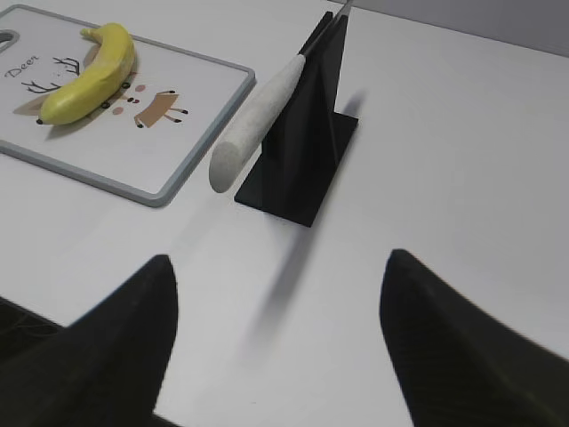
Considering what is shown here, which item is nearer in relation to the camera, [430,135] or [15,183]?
[15,183]

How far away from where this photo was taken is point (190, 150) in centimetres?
43.9

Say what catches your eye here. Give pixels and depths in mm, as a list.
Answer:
- black stand [307, 133]: 383 mm

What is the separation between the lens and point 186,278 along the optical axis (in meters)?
0.36

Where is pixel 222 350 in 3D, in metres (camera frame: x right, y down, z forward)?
(-0.047, 0.112, 0.320)

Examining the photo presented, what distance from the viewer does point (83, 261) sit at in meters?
0.36

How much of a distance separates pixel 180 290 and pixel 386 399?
173mm

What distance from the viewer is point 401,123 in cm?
47.5

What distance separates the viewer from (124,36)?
1.674 feet

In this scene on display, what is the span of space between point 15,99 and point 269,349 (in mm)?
392

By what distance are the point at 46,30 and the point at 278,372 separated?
517 millimetres

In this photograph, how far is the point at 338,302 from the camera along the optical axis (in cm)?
34.6

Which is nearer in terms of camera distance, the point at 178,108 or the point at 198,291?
the point at 198,291

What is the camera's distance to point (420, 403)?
95 mm

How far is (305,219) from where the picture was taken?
39.2cm

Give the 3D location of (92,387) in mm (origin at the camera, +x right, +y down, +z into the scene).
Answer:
(-30, 30, 68)

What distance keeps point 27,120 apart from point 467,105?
0.48 meters
